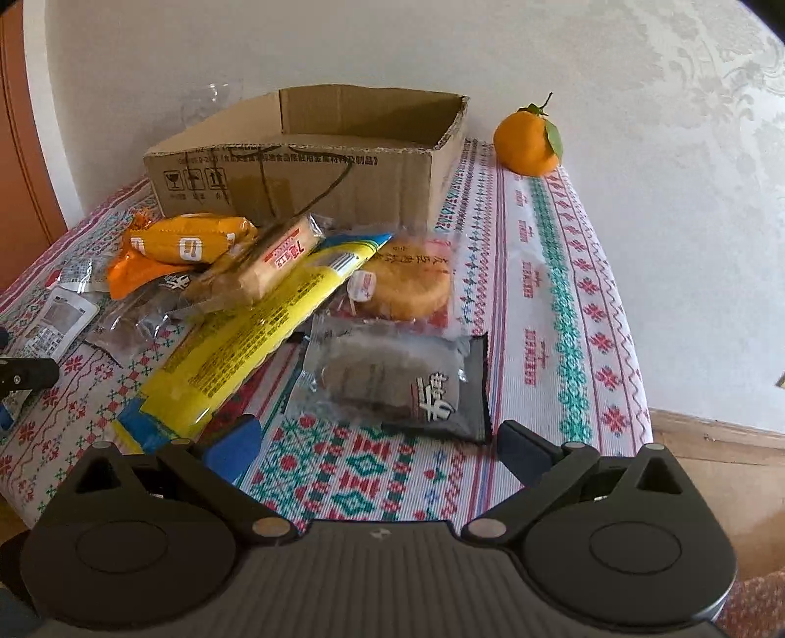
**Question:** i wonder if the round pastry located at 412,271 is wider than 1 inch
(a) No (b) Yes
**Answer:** b

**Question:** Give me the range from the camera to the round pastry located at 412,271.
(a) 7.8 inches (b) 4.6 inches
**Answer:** a

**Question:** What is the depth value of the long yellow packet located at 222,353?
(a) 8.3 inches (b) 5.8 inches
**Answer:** b

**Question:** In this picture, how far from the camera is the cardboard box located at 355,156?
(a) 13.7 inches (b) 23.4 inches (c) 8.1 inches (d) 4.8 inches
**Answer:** c

